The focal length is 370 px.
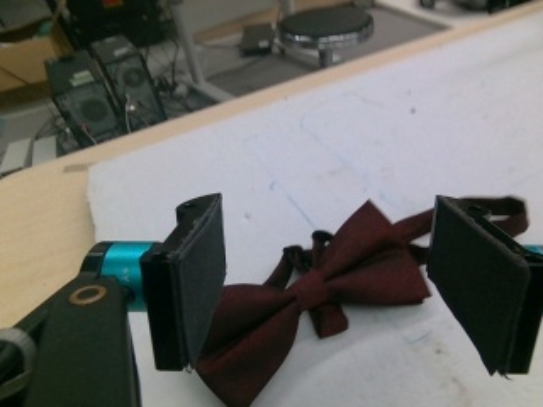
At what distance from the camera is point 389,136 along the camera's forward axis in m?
0.299

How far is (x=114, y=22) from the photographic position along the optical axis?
80.16 inches

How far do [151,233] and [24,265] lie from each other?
0.106 meters

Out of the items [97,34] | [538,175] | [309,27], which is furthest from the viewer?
[97,34]

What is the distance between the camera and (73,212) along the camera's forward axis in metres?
0.318

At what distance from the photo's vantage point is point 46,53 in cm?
195.1

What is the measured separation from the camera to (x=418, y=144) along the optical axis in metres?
0.285

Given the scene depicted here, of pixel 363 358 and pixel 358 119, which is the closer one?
pixel 363 358

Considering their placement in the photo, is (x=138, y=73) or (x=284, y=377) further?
(x=138, y=73)

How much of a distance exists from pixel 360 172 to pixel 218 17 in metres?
1.764

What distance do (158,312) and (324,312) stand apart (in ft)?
0.405

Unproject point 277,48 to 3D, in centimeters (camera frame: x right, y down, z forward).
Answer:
(3.7, -89.1, 211.0)

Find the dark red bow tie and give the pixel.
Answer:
(331,275)

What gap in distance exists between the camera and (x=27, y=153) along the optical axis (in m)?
1.467

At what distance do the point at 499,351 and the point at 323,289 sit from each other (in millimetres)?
109

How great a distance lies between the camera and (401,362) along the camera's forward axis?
16.8 centimetres

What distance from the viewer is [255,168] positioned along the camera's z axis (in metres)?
0.292

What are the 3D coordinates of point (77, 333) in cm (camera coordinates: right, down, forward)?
(-3.1, 2.1, 6.0)
